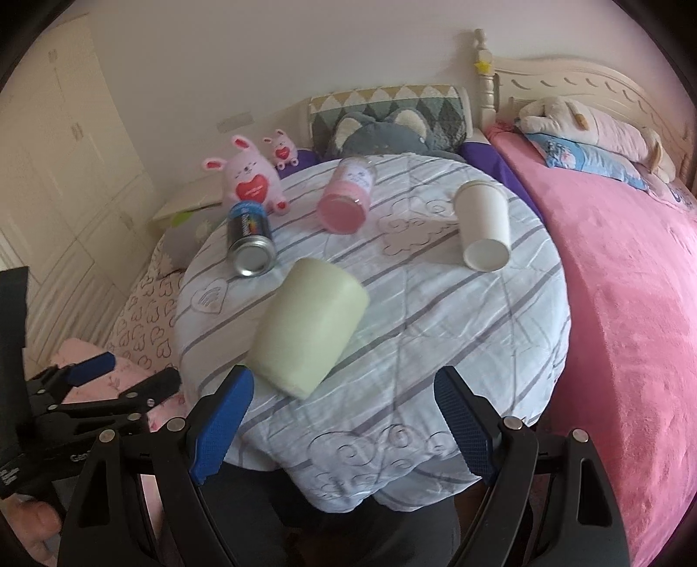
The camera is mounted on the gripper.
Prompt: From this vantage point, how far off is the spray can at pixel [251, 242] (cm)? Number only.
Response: 30.2

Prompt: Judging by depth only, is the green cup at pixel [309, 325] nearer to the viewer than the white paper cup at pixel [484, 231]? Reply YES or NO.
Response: YES

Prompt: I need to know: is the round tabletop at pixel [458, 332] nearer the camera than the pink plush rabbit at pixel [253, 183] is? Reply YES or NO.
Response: YES

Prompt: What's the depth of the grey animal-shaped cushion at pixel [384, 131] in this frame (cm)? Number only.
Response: 84.8

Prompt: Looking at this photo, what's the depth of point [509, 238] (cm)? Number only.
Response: 23.8

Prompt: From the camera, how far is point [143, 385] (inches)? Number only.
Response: 4.9

